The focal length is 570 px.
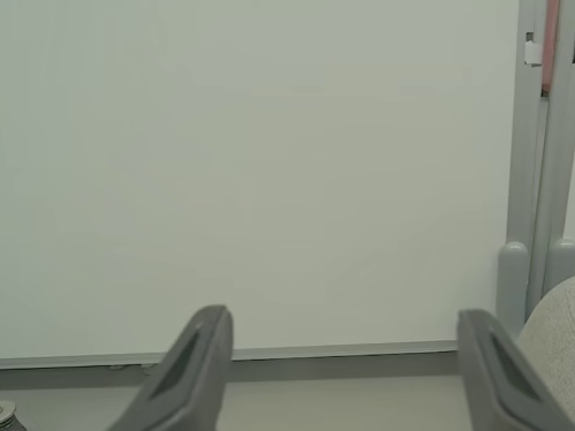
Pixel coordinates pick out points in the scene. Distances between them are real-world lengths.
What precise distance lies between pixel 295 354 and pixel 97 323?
311 millimetres

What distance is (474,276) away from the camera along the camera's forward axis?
0.777m

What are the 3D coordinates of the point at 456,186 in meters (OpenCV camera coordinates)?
(0.223, -0.038, 0.735)

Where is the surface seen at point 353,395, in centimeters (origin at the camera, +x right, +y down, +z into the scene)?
(10.2, 27.8, 84.3)

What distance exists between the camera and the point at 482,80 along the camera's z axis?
2.244ft

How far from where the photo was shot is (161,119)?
75.1 centimetres

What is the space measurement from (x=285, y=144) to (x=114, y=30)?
0.244 metres

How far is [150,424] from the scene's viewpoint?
0.080 metres

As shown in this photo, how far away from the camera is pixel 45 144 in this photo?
78.2 centimetres

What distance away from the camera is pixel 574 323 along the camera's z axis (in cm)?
41.7

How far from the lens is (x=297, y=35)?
2.276ft

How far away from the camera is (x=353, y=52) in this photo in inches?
27.26

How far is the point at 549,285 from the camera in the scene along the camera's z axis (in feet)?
2.471

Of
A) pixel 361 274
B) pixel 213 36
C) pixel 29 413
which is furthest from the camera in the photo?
pixel 29 413

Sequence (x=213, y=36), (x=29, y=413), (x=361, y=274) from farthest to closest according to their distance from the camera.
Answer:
(x=29, y=413)
(x=361, y=274)
(x=213, y=36)

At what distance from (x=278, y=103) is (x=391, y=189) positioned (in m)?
0.183

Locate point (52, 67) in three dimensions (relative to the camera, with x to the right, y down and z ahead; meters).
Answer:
(-0.291, -0.182, 0.742)

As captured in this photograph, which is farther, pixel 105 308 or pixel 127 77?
pixel 105 308

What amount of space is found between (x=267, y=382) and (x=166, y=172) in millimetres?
376

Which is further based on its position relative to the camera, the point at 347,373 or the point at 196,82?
the point at 347,373

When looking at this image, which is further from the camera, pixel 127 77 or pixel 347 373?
pixel 347 373

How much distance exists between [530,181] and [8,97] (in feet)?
2.237

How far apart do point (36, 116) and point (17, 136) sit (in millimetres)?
41
